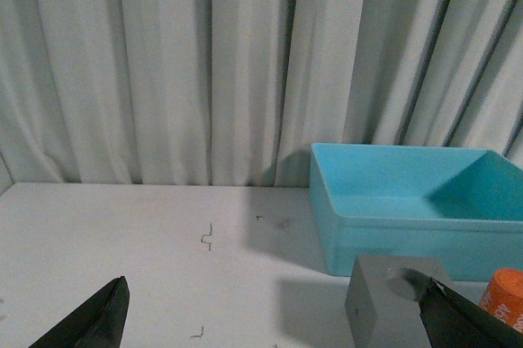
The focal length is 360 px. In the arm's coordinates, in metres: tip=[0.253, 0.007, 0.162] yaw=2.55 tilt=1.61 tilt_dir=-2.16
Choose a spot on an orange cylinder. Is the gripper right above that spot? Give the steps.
Orange cylinder: at (507, 295)
Spot straight below the gripper: below the image
Gap right in the image ≈ 0.266 m
Gap up in the image ≈ 0.190 m
Image right, in the arm's axes = (cos(yaw), sin(yaw)) = (cos(2.55), sin(2.55)) = (-0.830, 0.558)
Image up, in the arm's axes = (-sin(yaw), cos(yaw)) = (-0.558, -0.830)
Move = gap right * image right + gap up * image up = 0.266 * (-0.830, 0.558) + 0.190 * (-0.558, -0.830) = (-0.327, -0.009) m
New position = tip + move = (0.253, 0.007) + (-0.327, -0.009) = (-0.074, -0.002) m
Distance to move = sqrt((-0.327)^2 + (-0.009)^2) = 0.327 m
Lined up (within 0.02 m)? 0.327 >= 0.02, so no
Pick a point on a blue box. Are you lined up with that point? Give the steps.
Blue box: at (396, 245)
Spot straight below the gripper: below the image
Gap right in the image ≈ 0.197 m
Gap up in the image ≈ 0.288 m
Image right, in the arm's axes = (cos(yaw), sin(yaw)) = (cos(2.55), sin(2.55)) = (-0.830, 0.558)
Image up, in the arm's axes = (-sin(yaw), cos(yaw)) = (-0.558, -0.830)
Move = gap right * image right + gap up * image up = 0.197 * (-0.830, 0.558) + 0.288 * (-0.558, -0.830) = (-0.324, -0.129) m
New position = tip + move = (0.253, 0.007) + (-0.324, -0.129) = (-0.071, -0.122) m
Distance to move = sqrt((-0.324)^2 + (-0.129)^2) = 0.349 m
Lined up (within 0.02 m)? 0.349 >= 0.02, so no
